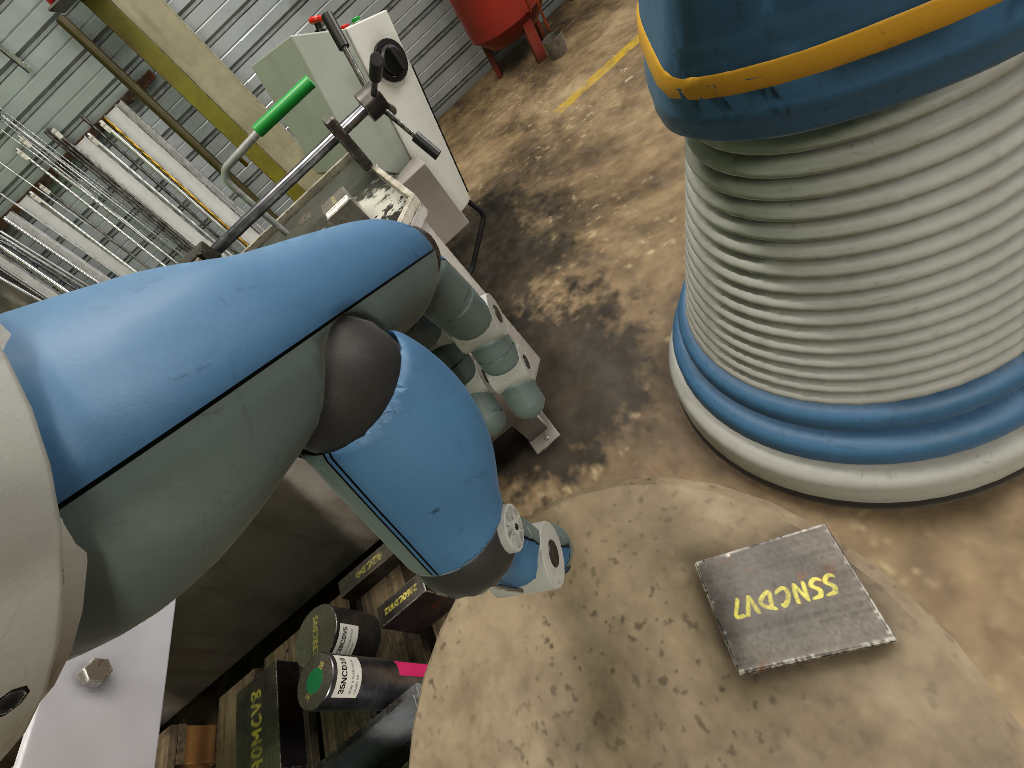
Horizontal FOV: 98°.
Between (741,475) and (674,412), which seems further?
(674,412)

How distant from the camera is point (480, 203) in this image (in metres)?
2.009

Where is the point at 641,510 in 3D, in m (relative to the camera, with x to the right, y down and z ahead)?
(0.086, 0.084, 0.296)

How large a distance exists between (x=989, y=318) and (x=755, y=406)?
26.6 cm

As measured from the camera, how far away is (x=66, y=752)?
1.074ft

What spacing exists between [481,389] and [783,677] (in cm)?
22.1

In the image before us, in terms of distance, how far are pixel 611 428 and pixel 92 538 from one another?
1051 mm

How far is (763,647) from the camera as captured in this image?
219 mm

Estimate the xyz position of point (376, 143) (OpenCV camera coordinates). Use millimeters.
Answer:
(-372, -661, 1227)

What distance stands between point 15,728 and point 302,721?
1127 millimetres

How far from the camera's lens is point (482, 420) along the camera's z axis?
0.140 metres

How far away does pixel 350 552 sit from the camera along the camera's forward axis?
1.087 m

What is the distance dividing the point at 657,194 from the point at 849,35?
123.6cm

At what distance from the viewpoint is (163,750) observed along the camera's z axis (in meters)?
1.073

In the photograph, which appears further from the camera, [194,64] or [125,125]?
[125,125]

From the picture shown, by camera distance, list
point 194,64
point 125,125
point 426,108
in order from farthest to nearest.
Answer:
point 125,125 > point 194,64 > point 426,108

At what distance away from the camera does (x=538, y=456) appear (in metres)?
1.135

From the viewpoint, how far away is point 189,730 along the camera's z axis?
1.134 metres

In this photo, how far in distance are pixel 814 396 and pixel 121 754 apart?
81.7cm

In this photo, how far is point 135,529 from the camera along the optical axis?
0.068 m

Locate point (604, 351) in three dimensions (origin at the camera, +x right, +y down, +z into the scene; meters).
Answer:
(0.249, -0.087, 1.201)

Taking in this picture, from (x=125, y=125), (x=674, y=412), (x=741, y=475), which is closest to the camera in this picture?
(x=741, y=475)

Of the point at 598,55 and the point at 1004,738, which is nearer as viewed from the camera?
the point at 1004,738
